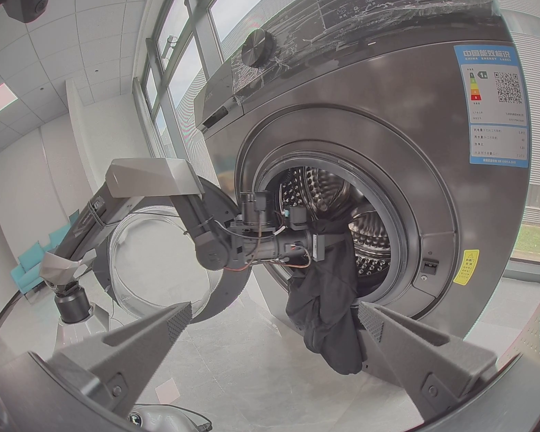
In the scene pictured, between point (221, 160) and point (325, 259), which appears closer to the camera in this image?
point (325, 259)

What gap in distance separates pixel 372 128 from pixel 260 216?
20.7cm

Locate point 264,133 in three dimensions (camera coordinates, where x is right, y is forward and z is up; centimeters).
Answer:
(-0.9, 29.0, 14.1)

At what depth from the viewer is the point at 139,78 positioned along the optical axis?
255.8 centimetres

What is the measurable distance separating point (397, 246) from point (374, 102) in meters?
0.183

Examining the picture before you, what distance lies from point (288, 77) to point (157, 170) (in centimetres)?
22.3

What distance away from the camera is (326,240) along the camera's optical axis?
12.08 inches

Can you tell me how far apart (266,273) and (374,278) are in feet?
1.023

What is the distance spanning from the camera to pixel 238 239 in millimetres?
287

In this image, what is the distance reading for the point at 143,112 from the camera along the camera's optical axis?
9.360 feet

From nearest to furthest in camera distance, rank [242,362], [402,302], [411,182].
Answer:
[411,182], [402,302], [242,362]

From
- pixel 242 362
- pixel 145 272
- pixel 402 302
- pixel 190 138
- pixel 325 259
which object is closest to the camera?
pixel 402 302

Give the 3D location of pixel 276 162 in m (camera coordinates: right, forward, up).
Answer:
(0.011, 0.305, 0.095)

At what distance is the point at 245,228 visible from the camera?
0.301 meters

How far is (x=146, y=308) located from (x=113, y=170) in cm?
33.6

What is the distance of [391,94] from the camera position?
0.442 feet

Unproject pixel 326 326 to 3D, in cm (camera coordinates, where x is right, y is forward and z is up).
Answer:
(12.0, 33.2, -23.4)

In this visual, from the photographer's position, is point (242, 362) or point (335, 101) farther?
point (242, 362)

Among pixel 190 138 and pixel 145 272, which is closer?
pixel 145 272

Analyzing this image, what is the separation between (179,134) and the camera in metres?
2.243

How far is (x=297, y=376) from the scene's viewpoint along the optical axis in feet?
1.486

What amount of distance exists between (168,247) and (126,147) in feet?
12.711

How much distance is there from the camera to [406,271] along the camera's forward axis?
0.693ft
